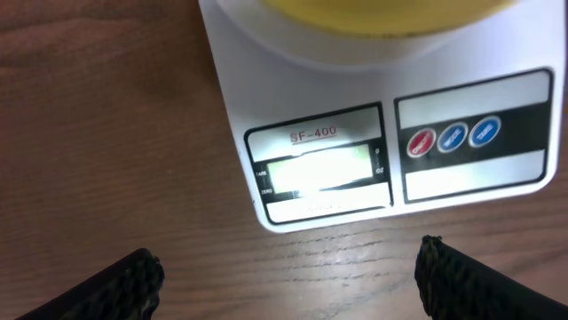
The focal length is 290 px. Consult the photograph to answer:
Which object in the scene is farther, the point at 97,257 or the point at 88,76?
the point at 97,257

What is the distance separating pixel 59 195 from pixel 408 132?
0.21 m

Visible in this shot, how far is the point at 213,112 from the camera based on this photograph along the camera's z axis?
0.537 feet

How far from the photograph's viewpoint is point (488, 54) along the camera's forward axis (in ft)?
0.41

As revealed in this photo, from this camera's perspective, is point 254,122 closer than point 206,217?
Yes

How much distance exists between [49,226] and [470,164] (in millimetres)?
258

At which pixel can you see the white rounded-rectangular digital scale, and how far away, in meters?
(232, 81), 0.136 meters

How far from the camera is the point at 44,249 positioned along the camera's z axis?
195mm

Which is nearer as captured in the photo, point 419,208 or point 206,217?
point 419,208

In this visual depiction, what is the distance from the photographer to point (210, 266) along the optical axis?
0.609 ft

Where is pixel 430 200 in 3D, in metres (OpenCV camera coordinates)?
(0.075, 0.020, 0.149)

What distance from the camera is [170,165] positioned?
17.3cm

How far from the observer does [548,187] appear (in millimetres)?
156

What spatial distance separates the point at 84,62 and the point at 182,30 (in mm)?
62

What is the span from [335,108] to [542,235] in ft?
0.47

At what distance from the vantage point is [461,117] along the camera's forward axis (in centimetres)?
13.4

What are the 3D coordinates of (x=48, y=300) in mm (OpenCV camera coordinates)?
(-170, 99, 204)

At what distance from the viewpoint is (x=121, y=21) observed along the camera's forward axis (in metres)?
0.16
